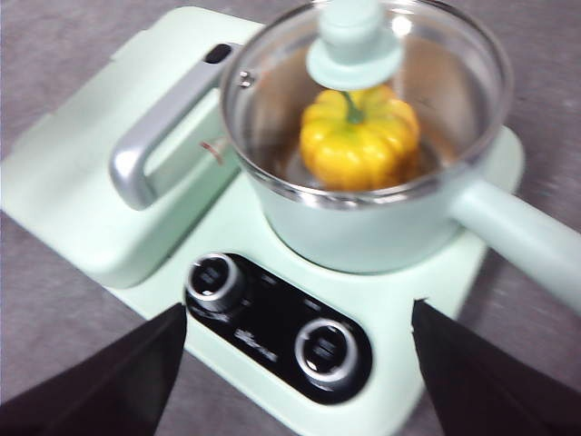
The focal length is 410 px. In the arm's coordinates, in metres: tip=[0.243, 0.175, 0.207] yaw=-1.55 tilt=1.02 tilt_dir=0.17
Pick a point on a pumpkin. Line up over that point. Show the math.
Pumpkin: at (361, 137)
Spot straight below the gripper: (351, 408)
Error right in the picture ≈ 0.025 m
Error up in the picture ≈ 0.146 m
Picture right, in the arm's axes = (cos(yaw), sin(yaw)) = (cos(-1.55), sin(-1.55)) = (0.021, -1.000)
Picture up, in the arm's axes = (-sin(yaw), cos(yaw)) = (1.000, 0.021)
Move = error right × picture right + error up × picture up = 0.025 × (0.021, -1.000) + 0.146 × (1.000, 0.021) = (0.147, -0.022) m
Goal = tip + move = (0.243, 0.175) + (0.147, -0.022) = (0.390, 0.153) m
Distance to move = √(0.147² + (-0.022)²) = 0.149 m
Lined up before the move (within 0.02 m)? 0.149 ≥ 0.02, so no
